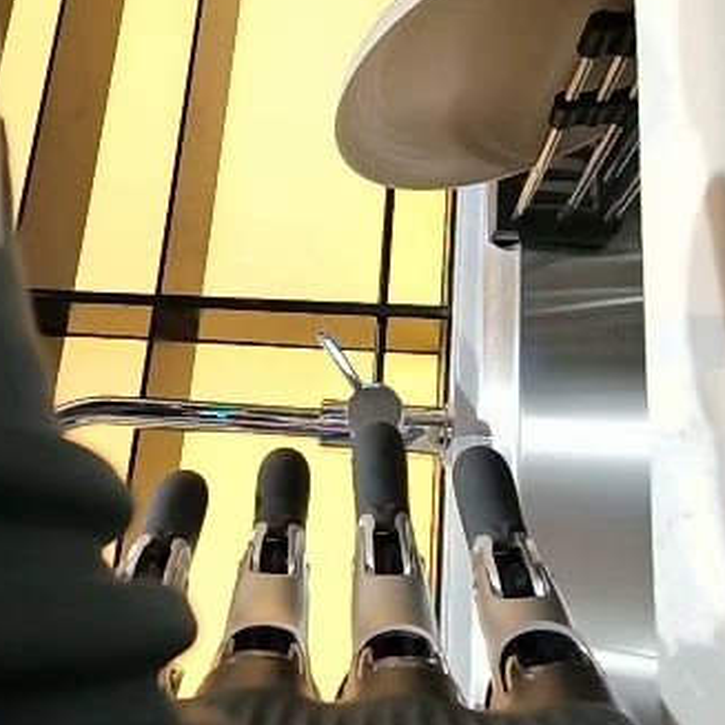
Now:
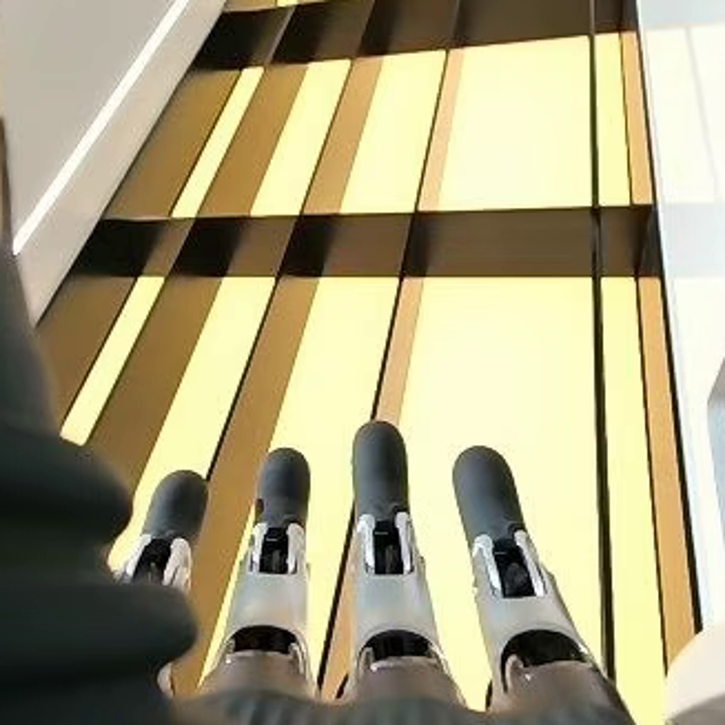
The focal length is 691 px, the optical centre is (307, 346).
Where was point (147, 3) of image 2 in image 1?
out of view
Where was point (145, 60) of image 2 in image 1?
out of view
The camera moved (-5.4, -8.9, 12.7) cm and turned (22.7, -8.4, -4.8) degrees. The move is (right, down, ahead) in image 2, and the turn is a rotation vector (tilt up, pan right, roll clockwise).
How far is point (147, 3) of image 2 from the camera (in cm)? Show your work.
In image 1: out of view, so can't triangulate
Depth by eye ≈ 116.4 cm
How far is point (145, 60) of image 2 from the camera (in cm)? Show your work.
In image 1: out of view, so can't triangulate
Depth by eye ≈ 116.2 cm
